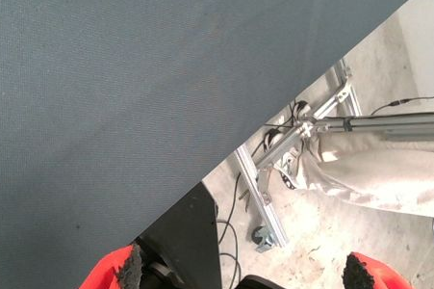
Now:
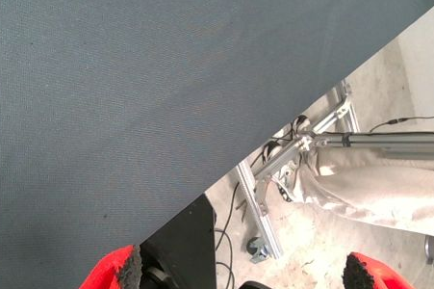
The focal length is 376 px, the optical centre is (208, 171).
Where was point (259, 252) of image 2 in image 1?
[264, 241]
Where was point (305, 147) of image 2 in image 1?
[306, 134]
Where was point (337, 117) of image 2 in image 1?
[338, 101]
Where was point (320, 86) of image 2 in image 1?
[308, 74]
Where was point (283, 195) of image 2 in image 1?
[286, 182]
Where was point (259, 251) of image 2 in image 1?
[264, 241]
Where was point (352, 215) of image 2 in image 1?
[357, 200]
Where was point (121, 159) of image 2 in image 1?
[92, 166]
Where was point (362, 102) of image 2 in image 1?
[363, 84]
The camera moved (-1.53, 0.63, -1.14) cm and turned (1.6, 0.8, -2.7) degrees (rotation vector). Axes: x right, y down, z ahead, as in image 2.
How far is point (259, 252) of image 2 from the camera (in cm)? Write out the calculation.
In image 1: (264, 241)
Lens distortion: small
With the camera's turn undone = (264, 241) rotated by (-1.6, -0.8, 2.7) degrees = (255, 254)
Disparity in x = 255 - 259 = -4 px, too small to triangulate
Depth: about 150.8 cm
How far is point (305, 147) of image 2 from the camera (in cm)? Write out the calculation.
In image 1: (306, 134)
Lens distortion: small
With the camera's turn undone = (306, 134) rotated by (-1.6, -0.8, 2.7) degrees = (302, 149)
Disparity in x = 302 - 305 = -3 px, too small to triangulate
Depth: about 151.8 cm
